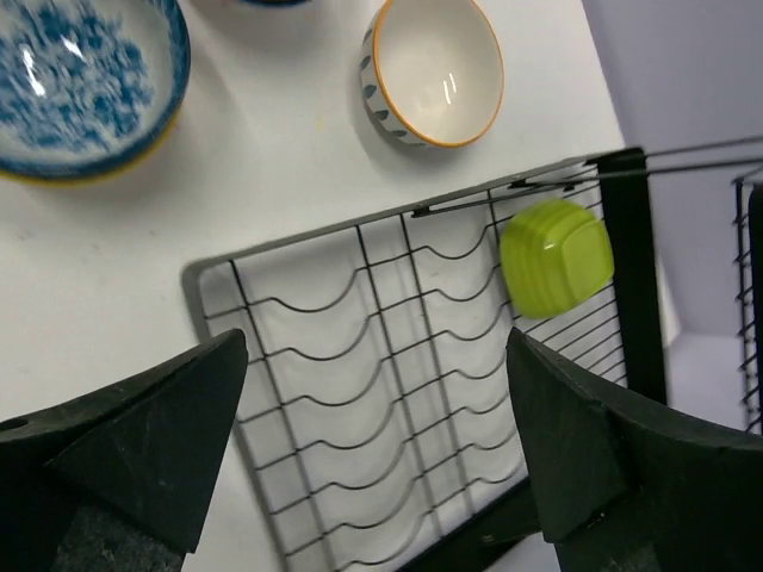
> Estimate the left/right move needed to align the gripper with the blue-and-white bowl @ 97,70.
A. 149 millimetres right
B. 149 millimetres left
B. 149 millimetres left
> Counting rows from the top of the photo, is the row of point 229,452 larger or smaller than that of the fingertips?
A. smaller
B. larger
B. larger
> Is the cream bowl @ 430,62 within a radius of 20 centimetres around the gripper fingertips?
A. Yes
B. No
B. No
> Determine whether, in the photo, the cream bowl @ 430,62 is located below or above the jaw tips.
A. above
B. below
A. above
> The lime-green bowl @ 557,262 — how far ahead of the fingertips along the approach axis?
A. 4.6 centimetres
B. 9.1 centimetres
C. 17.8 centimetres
C. 17.8 centimetres
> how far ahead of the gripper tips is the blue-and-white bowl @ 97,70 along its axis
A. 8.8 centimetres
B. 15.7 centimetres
B. 15.7 centimetres
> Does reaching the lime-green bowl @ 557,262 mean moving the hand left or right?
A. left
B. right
B. right
